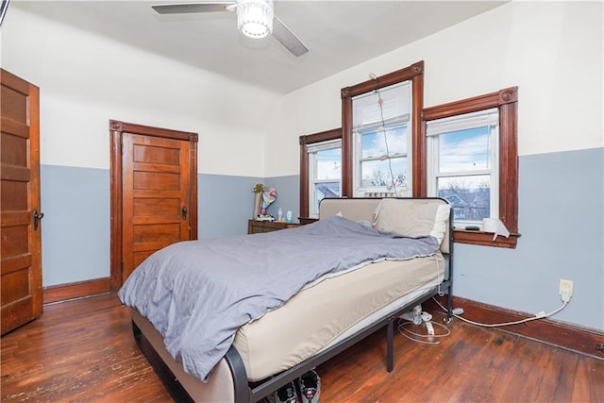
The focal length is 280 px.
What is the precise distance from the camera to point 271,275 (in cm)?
133

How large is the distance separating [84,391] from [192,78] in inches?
125

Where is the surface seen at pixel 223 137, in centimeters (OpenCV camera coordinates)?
(-119, -97, 424)

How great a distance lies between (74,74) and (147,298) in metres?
2.61

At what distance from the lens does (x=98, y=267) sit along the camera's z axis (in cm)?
318

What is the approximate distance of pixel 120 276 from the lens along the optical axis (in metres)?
3.32

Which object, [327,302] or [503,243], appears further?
[503,243]

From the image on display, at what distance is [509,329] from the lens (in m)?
2.24

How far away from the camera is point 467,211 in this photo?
2598mm

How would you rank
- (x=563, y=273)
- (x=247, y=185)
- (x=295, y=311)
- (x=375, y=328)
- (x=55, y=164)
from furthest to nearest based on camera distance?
1. (x=247, y=185)
2. (x=55, y=164)
3. (x=563, y=273)
4. (x=375, y=328)
5. (x=295, y=311)

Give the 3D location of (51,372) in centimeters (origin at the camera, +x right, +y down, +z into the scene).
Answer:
(-154, 105, 173)

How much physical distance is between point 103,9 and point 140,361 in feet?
8.90

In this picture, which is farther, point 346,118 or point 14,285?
point 346,118

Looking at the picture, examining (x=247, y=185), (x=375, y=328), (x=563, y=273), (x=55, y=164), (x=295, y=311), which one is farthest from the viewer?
(x=247, y=185)

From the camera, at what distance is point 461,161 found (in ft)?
8.61

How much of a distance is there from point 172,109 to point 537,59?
3790 mm

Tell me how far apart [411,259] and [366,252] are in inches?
17.8

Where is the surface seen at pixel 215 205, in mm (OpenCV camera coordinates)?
(-1282, 56, 4180)

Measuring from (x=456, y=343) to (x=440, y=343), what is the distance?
0.12 metres

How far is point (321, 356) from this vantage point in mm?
1327

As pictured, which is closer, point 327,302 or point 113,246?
point 327,302

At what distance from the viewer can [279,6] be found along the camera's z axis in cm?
225

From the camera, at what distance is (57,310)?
106 inches
